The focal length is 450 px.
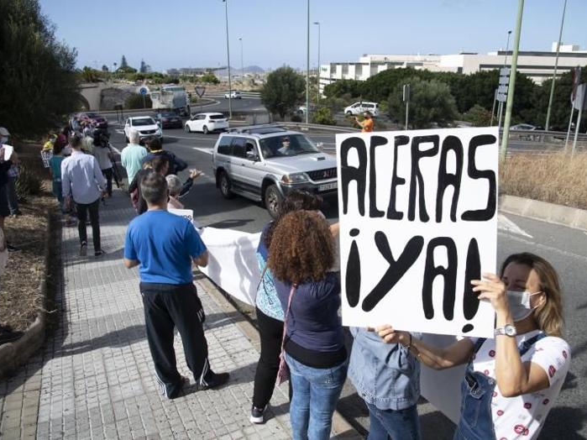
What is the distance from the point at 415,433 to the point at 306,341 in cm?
75

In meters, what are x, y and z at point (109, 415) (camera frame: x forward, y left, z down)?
(3.78, 1.53, 1.62)

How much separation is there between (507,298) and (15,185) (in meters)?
11.8

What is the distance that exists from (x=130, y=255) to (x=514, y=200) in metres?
9.21

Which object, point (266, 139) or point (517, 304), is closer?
point (517, 304)

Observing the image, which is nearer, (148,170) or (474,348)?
(474,348)

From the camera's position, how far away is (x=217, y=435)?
3.51 m

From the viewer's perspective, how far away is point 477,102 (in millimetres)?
70295

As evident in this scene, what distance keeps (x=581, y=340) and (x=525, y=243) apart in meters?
3.55

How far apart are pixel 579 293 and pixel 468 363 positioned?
451 centimetres

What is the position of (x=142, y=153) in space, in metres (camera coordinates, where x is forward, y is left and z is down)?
(7.91, 2.63, -1.16)

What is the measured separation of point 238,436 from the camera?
348 cm

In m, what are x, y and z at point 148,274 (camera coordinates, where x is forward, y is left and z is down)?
(3.63, 1.16, 0.43)

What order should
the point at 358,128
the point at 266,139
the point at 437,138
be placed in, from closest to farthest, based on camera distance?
1. the point at 437,138
2. the point at 266,139
3. the point at 358,128

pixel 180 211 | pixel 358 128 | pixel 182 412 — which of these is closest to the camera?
pixel 182 412

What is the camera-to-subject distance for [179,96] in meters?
47.5

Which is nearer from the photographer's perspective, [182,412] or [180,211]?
[182,412]

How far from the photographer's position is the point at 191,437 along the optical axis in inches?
138

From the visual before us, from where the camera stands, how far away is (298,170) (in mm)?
10109

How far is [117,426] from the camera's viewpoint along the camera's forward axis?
11.9ft

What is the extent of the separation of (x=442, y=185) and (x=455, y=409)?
1808mm

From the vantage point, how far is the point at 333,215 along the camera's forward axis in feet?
33.8

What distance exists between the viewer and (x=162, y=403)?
3.92 m
